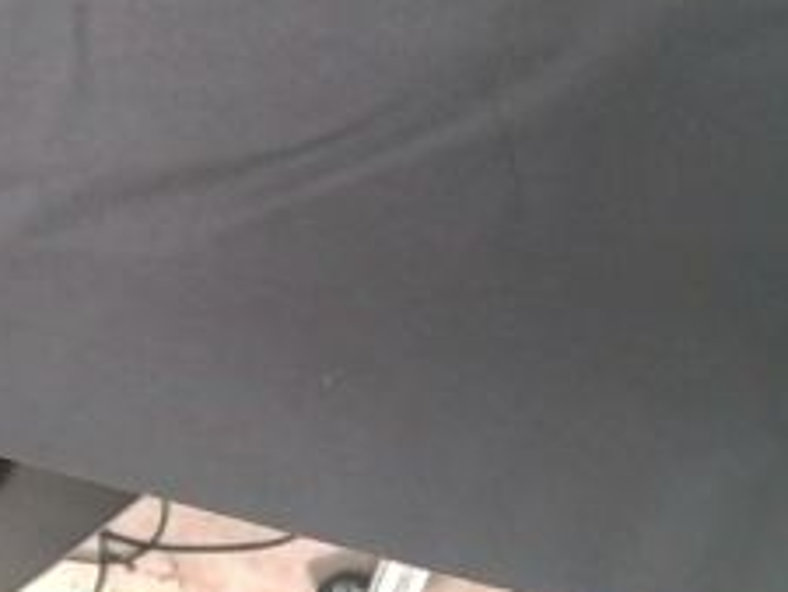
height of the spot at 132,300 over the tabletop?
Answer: 0.000 m
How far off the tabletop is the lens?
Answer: 0.214 m
